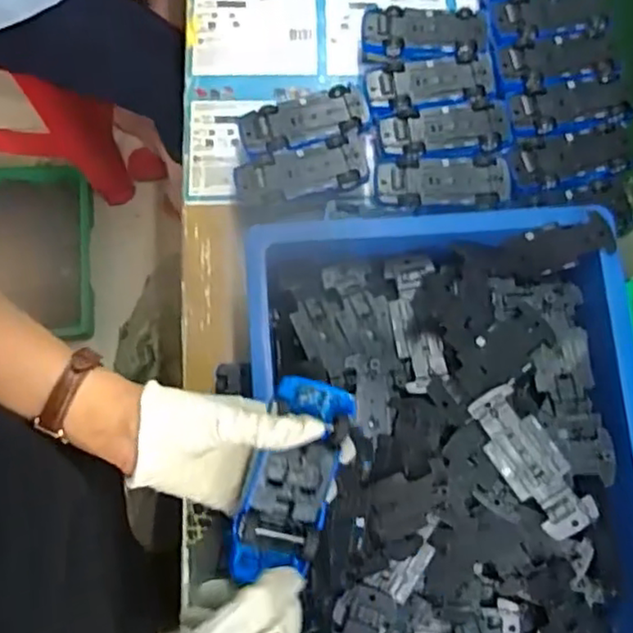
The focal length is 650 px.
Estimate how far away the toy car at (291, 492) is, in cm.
41.6
